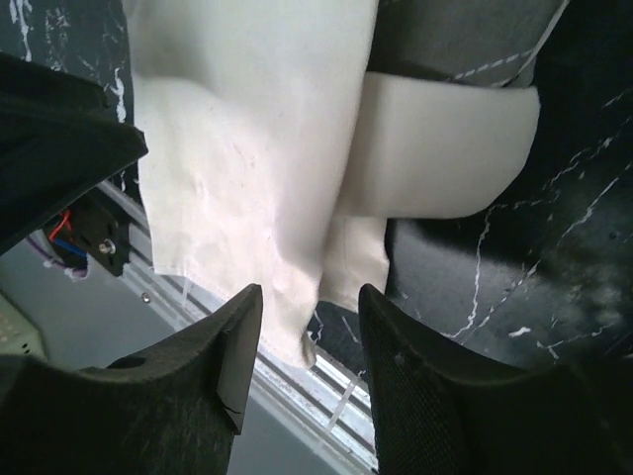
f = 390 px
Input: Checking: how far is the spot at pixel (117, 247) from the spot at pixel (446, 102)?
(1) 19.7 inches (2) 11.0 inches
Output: (2)
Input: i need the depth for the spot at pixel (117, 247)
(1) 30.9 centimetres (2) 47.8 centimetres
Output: (1)
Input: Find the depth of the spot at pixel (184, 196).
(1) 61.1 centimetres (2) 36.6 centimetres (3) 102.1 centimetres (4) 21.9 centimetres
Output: (4)
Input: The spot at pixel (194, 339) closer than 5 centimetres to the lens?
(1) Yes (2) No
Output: (2)
